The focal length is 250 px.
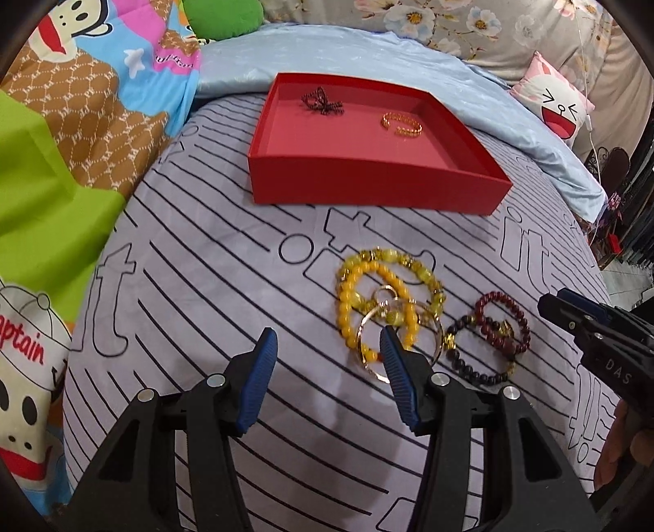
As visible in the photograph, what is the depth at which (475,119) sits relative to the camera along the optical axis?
34.2 centimetres

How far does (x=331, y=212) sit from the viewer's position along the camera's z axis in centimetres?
20.4

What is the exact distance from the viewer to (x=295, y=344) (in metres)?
0.15

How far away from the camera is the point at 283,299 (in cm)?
16.1

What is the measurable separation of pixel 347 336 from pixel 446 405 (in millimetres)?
92

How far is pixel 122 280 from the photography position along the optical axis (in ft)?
0.49

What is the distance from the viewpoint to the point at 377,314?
162 millimetres

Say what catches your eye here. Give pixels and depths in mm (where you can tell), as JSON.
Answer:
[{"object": "gold bracelet", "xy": [403, 125]}, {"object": "cartoon blanket", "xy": [82, 123]}, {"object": "dark red bead bracelet", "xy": [503, 323]}, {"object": "red tray", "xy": [380, 180], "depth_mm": 186}, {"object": "thin gold bangle", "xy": [370, 323]}, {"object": "black bead bracelet", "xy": [470, 360]}]

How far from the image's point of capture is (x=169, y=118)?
0.854ft

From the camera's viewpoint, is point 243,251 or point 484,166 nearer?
point 243,251

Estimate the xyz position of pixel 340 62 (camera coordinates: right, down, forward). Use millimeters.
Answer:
(27, -402, 378)

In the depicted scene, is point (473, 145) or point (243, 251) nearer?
point (243, 251)

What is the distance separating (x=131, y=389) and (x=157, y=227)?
0.13 m

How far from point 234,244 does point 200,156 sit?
131mm

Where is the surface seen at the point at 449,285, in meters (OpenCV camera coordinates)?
(0.096, 0.015, 0.181)

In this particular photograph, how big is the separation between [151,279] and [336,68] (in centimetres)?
43.5

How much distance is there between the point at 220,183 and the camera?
0.21m

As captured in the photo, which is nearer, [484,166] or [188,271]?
[188,271]
